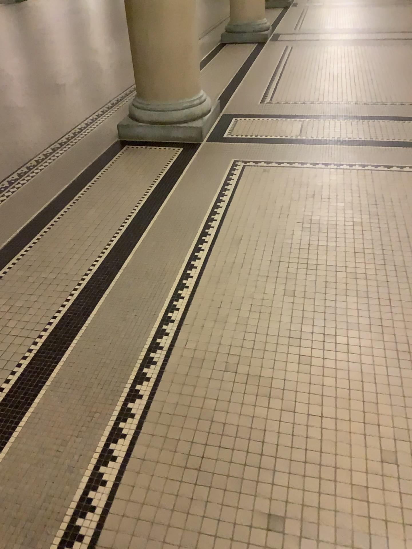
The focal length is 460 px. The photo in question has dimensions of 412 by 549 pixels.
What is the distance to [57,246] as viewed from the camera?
2508mm

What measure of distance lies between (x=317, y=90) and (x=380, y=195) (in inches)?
95.5

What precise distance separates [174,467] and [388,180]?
7.70ft

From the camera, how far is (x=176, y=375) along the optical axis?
5.57 ft

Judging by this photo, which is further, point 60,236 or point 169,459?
point 60,236

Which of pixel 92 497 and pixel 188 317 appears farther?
pixel 188 317

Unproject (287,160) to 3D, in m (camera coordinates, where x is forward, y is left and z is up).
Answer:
(3.30, -0.60, 0.78)

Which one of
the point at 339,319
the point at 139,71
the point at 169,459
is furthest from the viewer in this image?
the point at 139,71

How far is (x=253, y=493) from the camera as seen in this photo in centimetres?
131

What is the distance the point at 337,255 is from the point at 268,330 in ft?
2.17

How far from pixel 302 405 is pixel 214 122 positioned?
307 cm

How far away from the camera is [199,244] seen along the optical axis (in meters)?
2.44

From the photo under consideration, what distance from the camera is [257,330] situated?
187 cm

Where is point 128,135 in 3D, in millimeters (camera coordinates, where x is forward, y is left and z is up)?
(3771, 632, 1106)

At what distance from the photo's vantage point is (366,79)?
496 cm

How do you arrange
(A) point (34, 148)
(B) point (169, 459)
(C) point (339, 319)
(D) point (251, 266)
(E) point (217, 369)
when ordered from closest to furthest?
(B) point (169, 459) < (E) point (217, 369) < (C) point (339, 319) < (D) point (251, 266) < (A) point (34, 148)

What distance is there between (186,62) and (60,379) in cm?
276

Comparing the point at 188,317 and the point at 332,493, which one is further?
the point at 188,317

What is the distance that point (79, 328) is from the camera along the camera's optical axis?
6.35 feet

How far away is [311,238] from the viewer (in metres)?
2.43

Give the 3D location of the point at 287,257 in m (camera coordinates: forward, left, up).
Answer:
(2.30, -0.42, 0.06)

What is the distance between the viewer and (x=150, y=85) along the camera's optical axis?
360 cm

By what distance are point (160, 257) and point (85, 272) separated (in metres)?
0.38
